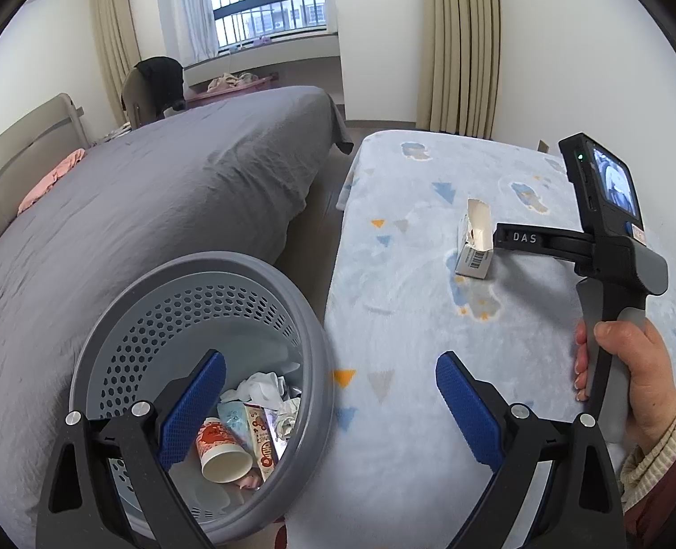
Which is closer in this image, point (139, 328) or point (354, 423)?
point (354, 423)

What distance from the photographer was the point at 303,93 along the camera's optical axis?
2.689ft

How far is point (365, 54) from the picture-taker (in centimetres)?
139.1

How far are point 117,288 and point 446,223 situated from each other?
40.3cm

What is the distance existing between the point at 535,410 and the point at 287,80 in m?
2.73

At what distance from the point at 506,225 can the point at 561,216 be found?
234mm

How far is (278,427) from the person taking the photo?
1.000 ft

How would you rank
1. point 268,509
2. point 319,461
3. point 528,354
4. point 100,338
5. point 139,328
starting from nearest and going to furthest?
point 268,509 < point 319,461 < point 528,354 < point 100,338 < point 139,328

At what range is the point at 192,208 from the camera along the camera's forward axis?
375 millimetres

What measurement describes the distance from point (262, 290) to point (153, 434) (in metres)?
0.19

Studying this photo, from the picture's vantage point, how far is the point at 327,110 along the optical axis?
0.92 meters

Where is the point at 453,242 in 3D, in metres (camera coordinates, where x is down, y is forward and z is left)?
(-0.033, 0.270, -0.122)

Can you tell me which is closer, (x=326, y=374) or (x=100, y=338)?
(x=326, y=374)

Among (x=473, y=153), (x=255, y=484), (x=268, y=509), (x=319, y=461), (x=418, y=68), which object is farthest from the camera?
(x=418, y=68)

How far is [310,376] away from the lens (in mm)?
158

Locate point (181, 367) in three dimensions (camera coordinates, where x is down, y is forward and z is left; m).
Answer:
(0.125, 0.308, 0.208)

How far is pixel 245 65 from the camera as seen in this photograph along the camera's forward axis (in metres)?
1.67

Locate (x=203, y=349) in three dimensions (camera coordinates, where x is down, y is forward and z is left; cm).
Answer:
(10.0, 32.4, 17.8)

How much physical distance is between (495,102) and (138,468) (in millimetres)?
2051

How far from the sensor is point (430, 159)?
0.41m

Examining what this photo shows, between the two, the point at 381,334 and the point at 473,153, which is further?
the point at 473,153

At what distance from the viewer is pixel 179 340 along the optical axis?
29.9 centimetres

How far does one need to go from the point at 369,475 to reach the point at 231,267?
20.7cm
